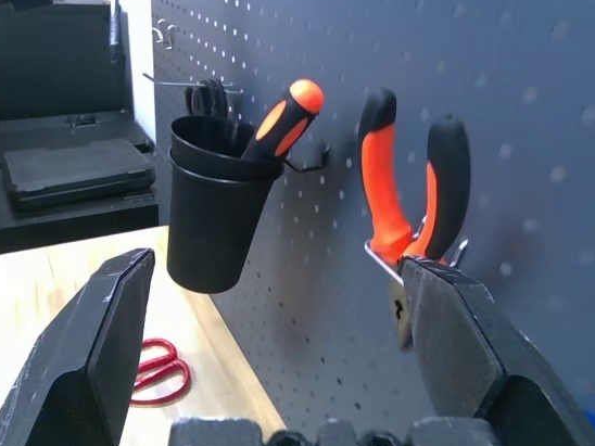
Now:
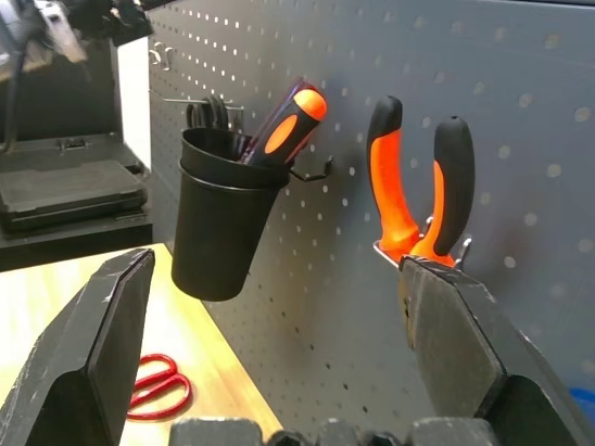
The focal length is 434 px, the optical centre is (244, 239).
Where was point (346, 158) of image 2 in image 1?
[344, 149]
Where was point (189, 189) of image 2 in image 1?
[180, 182]
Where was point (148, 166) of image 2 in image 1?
[155, 146]
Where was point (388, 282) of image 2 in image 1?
[379, 282]
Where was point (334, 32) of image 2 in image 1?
[334, 14]
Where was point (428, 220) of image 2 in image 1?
[423, 220]
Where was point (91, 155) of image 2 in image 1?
[101, 133]
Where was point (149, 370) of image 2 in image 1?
[149, 355]
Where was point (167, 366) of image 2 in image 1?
[167, 351]
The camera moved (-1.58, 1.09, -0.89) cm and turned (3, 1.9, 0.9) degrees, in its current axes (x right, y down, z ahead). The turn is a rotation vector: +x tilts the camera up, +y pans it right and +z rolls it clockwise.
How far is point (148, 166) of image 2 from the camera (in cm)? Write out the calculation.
In image 1: (155, 146)
Lens distortion: small
Without the rotation = (155, 146) rotated by (-3, -1.9, -0.9) degrees = (140, 170)
Parallax in x = 140 - 148 = -8 px, too small to triangulate
Depth by eye: about 134.6 cm
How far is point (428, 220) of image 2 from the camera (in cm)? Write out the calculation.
In image 1: (423, 220)
Lens distortion: small
Without the rotation = (423, 220) rotated by (-3, -1.9, -0.9) degrees = (406, 240)
Parallax in x = 406 - 428 = -22 px
Pixels from centre = 406 - 244 = 162 px
Depth = (focal length * move right - pixels from centre * move ahead) / parallax = (434 * (-1.58) - 162 * (-0.89)) / (-22) = (-685.72 - (-144.18)) / (-22) = -541.54 / (-22) = 24.6 cm
